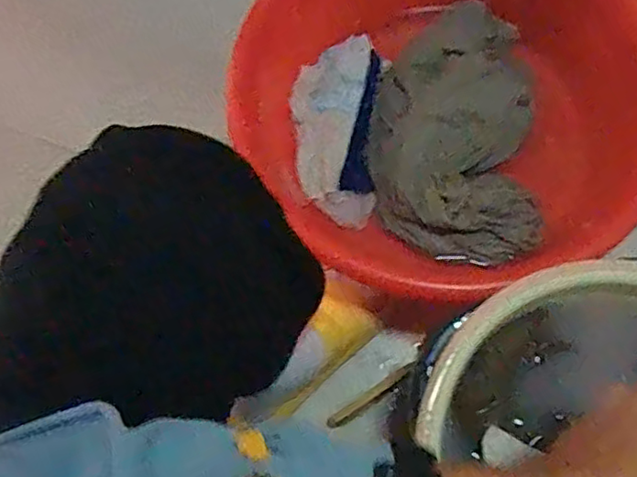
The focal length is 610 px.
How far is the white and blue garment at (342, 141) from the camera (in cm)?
78.7
